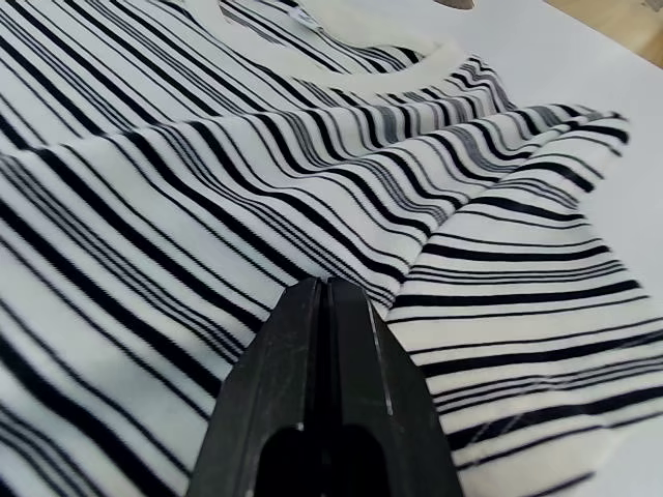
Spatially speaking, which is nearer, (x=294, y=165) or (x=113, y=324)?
(x=113, y=324)

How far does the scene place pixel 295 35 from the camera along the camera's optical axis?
0.602 ft

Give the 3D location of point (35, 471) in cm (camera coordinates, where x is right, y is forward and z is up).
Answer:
(-6.7, 6.9, -4.6)

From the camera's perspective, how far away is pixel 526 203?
126 mm

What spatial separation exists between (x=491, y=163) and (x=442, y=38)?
11.8cm

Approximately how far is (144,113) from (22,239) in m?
0.072

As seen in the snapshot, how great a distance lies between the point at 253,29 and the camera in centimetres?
17.7

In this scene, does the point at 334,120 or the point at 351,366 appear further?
the point at 334,120

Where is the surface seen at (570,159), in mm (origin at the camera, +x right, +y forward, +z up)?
(106, 139, 48)

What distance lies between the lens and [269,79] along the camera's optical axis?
0.151 meters

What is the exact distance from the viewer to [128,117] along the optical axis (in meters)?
0.123

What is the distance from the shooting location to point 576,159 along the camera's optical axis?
0.459ft

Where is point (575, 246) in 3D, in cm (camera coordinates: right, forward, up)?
(9.5, 12.1, 0.8)

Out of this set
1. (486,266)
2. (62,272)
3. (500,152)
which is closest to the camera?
(62,272)

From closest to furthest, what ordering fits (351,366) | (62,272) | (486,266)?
(351,366) < (62,272) < (486,266)

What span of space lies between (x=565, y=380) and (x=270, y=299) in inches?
3.48

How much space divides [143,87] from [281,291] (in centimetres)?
11.7

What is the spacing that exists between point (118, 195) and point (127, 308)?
3.7 cm

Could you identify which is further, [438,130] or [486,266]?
[438,130]

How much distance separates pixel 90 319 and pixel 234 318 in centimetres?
3.4

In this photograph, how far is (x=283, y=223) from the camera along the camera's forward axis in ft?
0.334

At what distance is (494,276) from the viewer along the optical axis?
0.111 meters

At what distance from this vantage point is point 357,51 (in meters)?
0.189
